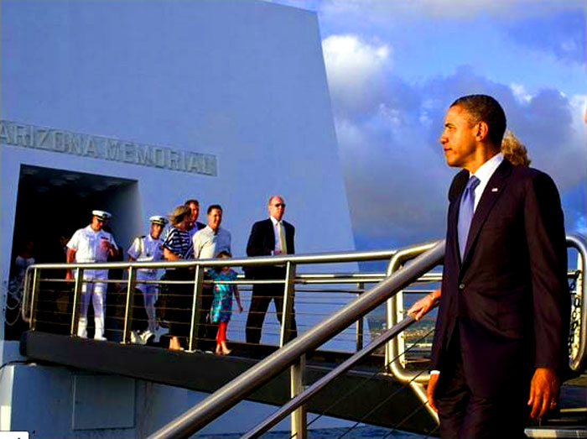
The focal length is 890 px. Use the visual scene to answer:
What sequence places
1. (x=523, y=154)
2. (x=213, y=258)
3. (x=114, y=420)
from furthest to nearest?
(x=114, y=420)
(x=213, y=258)
(x=523, y=154)

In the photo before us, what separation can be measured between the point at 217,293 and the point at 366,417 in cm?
327

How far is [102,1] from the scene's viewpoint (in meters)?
13.2

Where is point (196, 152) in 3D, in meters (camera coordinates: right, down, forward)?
(-1.50, -1.04, 13.77)

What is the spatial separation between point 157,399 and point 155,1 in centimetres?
614

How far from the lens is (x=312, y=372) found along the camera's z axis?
20.4 feet

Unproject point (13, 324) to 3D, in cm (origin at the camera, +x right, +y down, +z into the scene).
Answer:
(-365, 137, 1162)

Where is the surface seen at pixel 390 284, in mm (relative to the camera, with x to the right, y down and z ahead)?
(344, 232, 3154)

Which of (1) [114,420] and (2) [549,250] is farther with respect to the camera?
(1) [114,420]

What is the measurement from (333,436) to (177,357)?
180 inches

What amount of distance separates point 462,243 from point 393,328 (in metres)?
0.80

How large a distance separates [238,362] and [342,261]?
66.9 inches

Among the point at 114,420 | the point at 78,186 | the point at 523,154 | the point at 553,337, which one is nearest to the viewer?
the point at 553,337

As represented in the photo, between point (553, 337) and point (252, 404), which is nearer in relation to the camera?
point (553, 337)

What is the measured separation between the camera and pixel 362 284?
7840mm

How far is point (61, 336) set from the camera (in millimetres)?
10008

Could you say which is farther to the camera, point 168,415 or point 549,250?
point 168,415

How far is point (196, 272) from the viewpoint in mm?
7852

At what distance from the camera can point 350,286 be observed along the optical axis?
1529cm

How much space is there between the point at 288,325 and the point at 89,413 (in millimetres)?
5098

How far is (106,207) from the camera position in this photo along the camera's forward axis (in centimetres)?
1397

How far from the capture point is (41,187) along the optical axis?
46.1 feet

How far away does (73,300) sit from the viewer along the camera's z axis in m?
10.7
